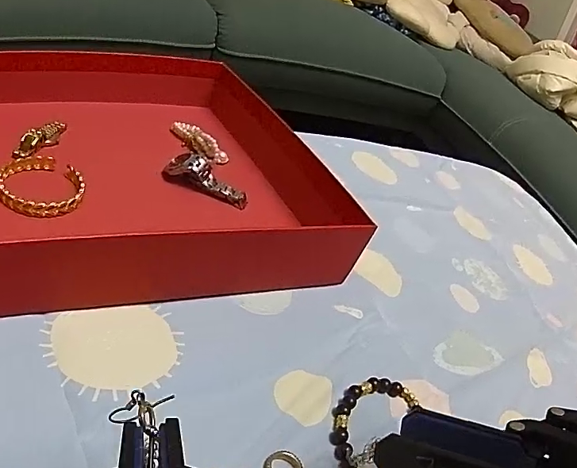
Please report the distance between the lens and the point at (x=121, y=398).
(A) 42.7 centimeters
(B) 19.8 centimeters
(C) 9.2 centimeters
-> B
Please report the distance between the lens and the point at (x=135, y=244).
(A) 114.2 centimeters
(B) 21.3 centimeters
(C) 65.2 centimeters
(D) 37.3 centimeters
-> B
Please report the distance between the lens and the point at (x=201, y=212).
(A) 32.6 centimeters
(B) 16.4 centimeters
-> A
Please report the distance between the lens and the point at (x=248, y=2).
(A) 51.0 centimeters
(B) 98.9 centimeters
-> B
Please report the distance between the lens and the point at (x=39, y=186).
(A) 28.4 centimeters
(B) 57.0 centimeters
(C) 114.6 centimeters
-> A
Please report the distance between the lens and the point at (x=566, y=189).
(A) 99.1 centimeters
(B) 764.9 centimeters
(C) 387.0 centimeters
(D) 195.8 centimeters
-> A
